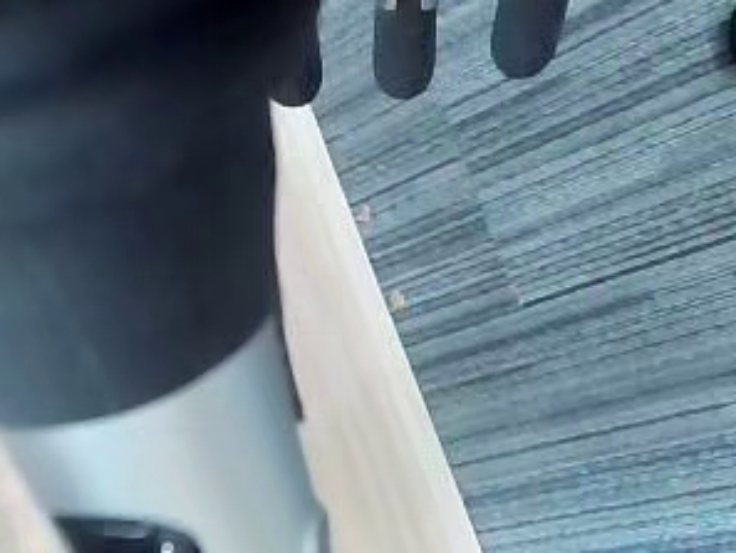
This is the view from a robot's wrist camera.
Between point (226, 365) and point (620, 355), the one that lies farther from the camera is point (620, 355).
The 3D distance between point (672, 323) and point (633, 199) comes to 10.0 cm.
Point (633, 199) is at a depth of 59.3 cm.
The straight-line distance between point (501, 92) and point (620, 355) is 23.2 cm.
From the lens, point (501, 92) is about 61.9 cm away.
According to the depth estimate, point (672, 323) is 59.8 cm from the camera.
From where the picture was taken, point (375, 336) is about 66.3 cm away.
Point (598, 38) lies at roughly 58.1 cm from the camera.
